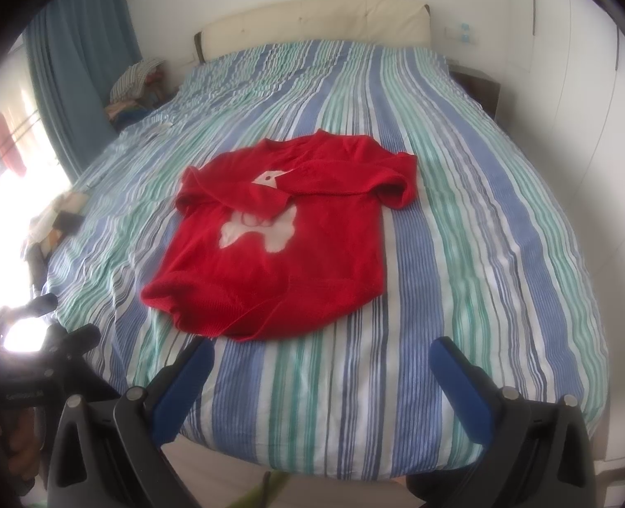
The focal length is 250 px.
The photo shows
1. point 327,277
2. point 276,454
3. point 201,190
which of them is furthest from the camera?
point 201,190

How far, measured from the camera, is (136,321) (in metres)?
0.305

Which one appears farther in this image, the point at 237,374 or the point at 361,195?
the point at 361,195

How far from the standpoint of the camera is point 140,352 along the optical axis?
275 mm

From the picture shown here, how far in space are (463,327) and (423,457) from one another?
0.156 metres

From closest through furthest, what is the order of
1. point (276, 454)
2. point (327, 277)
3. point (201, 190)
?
point (276, 454)
point (327, 277)
point (201, 190)

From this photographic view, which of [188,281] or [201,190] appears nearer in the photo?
[188,281]

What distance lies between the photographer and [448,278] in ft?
0.947

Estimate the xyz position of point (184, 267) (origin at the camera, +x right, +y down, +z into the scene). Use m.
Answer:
(-0.198, 0.019, 0.358)

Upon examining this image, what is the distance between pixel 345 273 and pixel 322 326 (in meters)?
0.074

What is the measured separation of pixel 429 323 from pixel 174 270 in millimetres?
366

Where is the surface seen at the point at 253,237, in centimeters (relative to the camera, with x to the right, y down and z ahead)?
(-8.7, -2.4, 36.8)

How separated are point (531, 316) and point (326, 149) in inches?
18.19

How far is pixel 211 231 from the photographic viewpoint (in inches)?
15.46

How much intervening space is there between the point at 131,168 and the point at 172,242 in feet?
1.818

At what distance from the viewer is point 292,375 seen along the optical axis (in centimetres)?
25.2

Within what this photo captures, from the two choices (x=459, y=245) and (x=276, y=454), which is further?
(x=459, y=245)

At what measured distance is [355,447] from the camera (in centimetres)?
20.6

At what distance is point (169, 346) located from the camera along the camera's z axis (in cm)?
27.6

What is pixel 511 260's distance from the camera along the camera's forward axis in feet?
0.925

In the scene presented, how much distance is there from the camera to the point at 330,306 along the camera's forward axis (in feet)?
0.921

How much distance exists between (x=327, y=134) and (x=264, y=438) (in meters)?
0.543

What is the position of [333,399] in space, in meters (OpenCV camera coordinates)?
(0.021, 0.151, 0.235)
